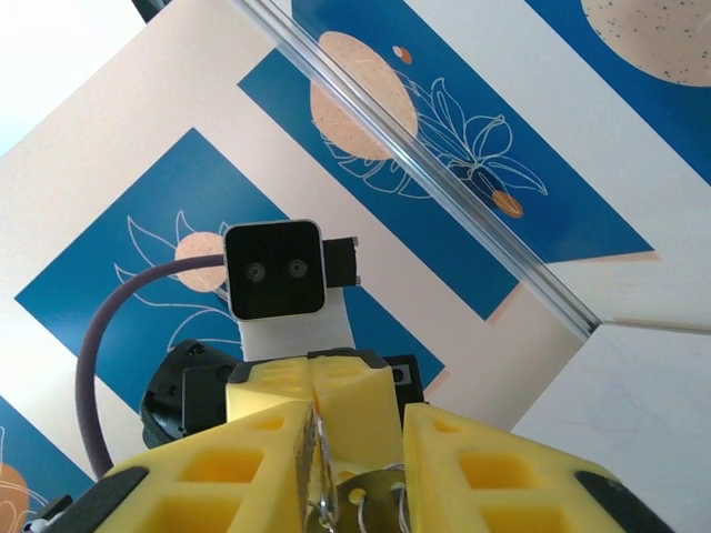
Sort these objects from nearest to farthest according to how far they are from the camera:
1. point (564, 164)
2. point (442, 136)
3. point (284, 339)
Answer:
point (284, 339)
point (564, 164)
point (442, 136)

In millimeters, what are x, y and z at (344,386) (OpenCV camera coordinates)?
(-2, 31, 111)

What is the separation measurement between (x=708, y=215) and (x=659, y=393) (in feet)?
0.758

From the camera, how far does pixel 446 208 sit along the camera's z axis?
0.797m

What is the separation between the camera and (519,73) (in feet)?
1.531

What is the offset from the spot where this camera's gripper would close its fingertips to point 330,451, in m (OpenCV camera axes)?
(-0.007, 0.008, 0.005)

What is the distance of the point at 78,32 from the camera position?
1118mm

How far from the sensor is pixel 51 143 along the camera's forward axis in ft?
2.450

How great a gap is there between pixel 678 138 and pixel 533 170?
0.673 ft

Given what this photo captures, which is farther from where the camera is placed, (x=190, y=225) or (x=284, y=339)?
(x=190, y=225)

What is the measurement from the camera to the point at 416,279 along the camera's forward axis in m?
0.786

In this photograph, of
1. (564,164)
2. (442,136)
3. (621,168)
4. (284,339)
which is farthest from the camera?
(442,136)

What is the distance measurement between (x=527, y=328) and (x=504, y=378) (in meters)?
0.100

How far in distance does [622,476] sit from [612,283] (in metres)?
0.284

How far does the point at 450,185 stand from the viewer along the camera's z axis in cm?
77.6

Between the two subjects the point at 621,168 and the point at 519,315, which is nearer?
the point at 621,168

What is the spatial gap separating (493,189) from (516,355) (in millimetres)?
310

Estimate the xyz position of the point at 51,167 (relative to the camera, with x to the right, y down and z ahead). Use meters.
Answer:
(-0.519, -0.171, 0.744)

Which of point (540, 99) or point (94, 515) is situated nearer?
point (94, 515)

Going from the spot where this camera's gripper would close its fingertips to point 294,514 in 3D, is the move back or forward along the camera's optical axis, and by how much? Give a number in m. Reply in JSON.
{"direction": "back", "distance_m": 0.025}

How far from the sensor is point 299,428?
0.077 metres

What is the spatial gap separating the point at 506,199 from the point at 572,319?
27.1cm

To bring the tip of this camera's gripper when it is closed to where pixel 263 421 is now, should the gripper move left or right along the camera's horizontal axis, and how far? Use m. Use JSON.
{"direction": "left", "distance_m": 0.018}

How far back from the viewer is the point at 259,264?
18.6cm

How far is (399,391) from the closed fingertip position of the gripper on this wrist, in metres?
0.098

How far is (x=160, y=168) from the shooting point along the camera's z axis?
0.761 meters

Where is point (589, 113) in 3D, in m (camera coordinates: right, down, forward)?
(0.238, -0.154, 0.437)
